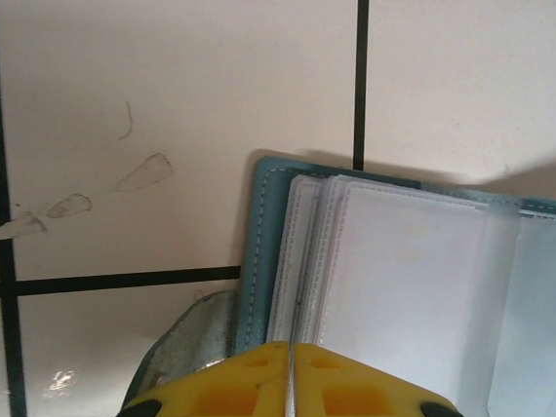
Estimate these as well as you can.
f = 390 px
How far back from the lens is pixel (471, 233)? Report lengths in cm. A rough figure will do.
~11 centimeters
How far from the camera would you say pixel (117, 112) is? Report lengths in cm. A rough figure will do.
~10 centimeters
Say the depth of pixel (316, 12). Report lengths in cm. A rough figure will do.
~12 centimeters
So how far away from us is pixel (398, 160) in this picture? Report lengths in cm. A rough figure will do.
~13 centimeters
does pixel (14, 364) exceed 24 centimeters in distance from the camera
No
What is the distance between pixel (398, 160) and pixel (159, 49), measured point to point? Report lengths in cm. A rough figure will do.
~8 centimeters
